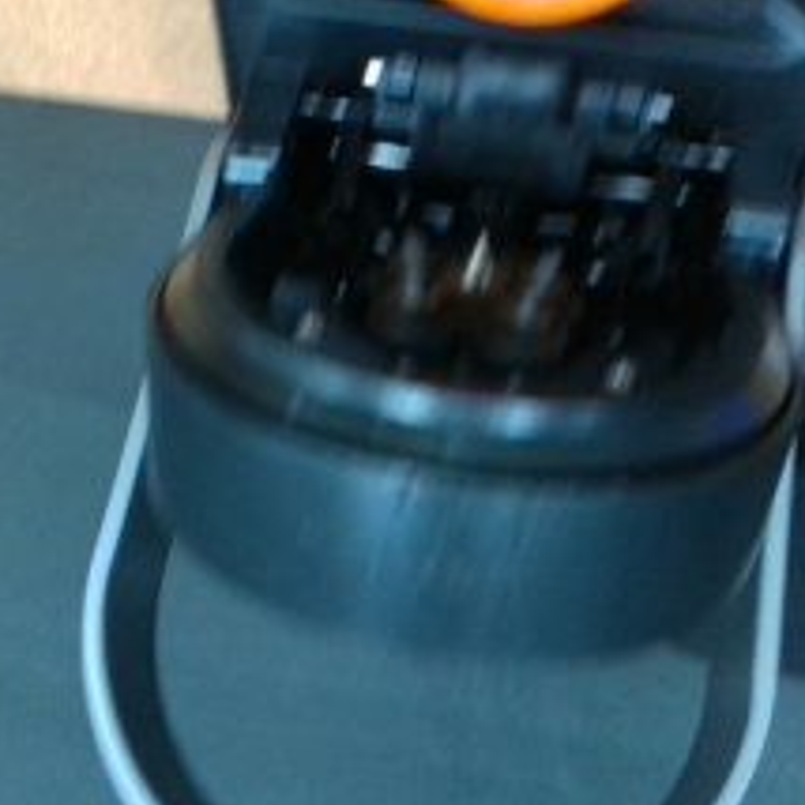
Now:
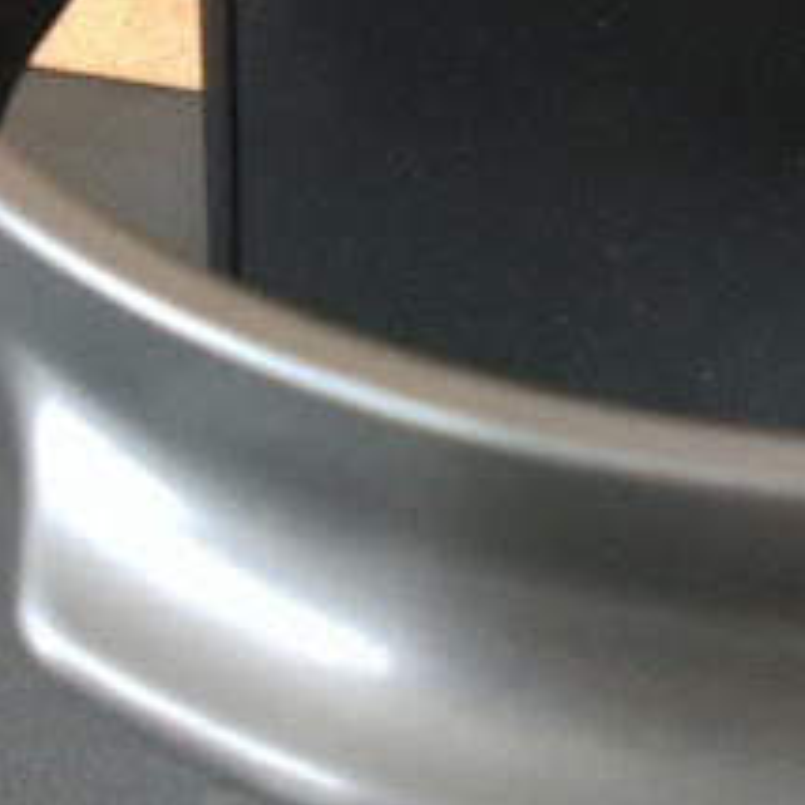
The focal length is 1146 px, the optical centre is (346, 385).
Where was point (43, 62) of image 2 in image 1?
[85, 91]
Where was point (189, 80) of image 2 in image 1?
[212, 106]
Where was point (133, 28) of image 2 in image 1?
[161, 67]
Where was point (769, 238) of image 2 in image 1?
hidden
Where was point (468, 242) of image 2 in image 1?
hidden
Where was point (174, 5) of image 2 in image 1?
[195, 51]
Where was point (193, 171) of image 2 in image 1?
hidden
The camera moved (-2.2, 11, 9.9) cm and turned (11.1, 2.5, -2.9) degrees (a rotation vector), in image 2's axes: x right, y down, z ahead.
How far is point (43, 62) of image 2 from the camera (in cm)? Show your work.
Match in image 1: (85, 91)
Lens distortion: small
Without the rotation = (85, 91) rotated by (-11.1, -2.5, 2.9) degrees = (50, 304)
Disparity in y = 304 - 62 = 242 px
Pixels from centre = 304 - 385 = -81 px
Depth = (focal length * move down - pixels from centre * move ahead) / disparity = (1146 * 11 - (-81) * 9.9) / 242 = (12606 - (-801.9)) / 242 = 13407.9 / 242 = 55.4 cm
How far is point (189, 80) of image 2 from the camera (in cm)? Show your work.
Match in image 1: (212, 106)
Lens distortion: small
Without the rotation = (212, 106) rotated by (-11.1, -2.5, 2.9) degrees = (174, 325)
Disparity in y = 325 - 80 = 245 px
Pixels from centre = 325 - 385 = -60 px
Depth = (focal length * move down - pixels from centre * move ahead) / disparity = (1146 * 11 - (-60) * 9.9) / 245 = (12606 - (-594)) / 245 = 13200 / 245 = 53.9 cm
